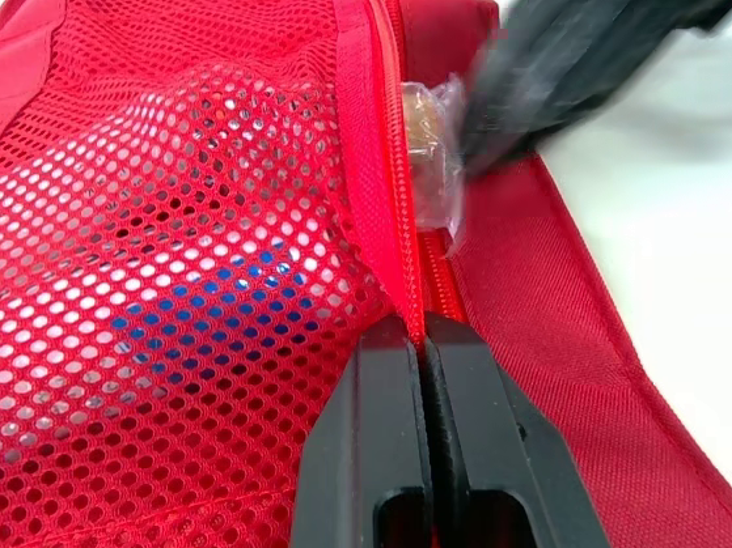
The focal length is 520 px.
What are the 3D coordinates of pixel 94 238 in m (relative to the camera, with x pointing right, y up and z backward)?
(-0.063, 0.008, -0.119)

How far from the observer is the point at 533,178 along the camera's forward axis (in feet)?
0.46

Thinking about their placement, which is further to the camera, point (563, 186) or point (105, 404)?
point (563, 186)

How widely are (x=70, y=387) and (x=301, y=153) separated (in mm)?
70

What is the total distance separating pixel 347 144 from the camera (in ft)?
0.40

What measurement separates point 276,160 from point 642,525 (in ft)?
0.35

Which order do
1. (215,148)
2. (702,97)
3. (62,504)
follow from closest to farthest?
(62,504) < (215,148) < (702,97)

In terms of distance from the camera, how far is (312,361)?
10.3cm

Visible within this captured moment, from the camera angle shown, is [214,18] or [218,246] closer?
[218,246]

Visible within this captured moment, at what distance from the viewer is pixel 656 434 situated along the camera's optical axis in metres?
0.10

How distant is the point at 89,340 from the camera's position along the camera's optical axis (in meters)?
0.10

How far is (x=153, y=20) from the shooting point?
0.18 meters

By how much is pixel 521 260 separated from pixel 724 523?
6.6 centimetres

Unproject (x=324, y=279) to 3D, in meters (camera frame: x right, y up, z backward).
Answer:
(-0.009, -0.001, -0.108)

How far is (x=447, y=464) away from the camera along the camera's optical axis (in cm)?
6.2

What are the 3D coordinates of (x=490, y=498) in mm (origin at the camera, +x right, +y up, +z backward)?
(14, -25, -57)

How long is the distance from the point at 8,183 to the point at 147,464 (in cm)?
9.0

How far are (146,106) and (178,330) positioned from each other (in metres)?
0.06

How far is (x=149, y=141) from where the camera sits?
12.5cm

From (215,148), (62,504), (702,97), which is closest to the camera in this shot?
(62,504)

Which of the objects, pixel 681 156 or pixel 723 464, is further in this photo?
pixel 681 156

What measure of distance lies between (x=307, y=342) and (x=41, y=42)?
0.528 ft

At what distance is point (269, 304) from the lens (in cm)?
10.5
